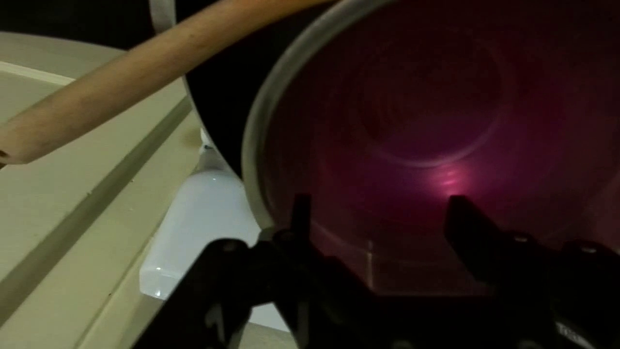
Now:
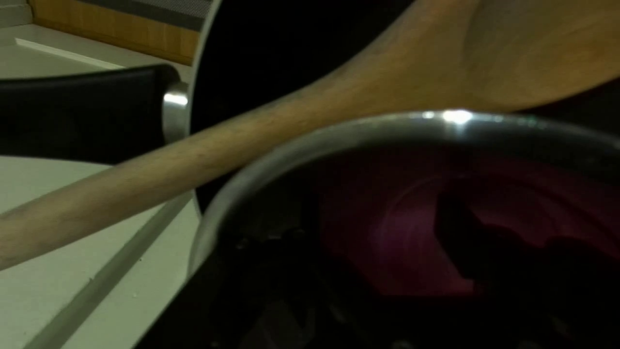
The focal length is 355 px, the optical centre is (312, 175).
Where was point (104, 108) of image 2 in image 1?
out of view
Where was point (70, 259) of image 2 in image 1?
[67, 178]
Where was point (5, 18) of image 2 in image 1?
out of view
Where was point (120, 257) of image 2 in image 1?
[114, 177]
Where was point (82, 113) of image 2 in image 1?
out of view
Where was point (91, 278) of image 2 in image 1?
[89, 193]
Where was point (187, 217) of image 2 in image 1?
[172, 146]
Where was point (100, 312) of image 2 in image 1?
[101, 222]
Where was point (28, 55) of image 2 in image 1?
out of view
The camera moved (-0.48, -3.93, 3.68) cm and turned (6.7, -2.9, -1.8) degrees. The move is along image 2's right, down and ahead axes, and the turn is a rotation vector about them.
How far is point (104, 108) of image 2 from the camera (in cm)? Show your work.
Same point in image 1: out of view, so can't triangulate
Depth ≈ 13.7 cm
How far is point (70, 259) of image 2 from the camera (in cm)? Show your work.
Same point in image 1: (67, 178)
Lens distortion: small
Corrected for the turn = (67, 178) rotated by (-6.7, 2.9, 1.8) degrees = (91, 212)
Disparity in y = 212 - 259 = -47 px
Pixels from centre = 212 - 175 = 37 px
Depth = (focal length × move down - pixels from centre × move ahead) / disparity = (355 × (-3.93) - 37 × 3.68) / (-47) = (-1395.15 - 136.16) / (-47) = -1531.31 / (-47) = 32.6 cm
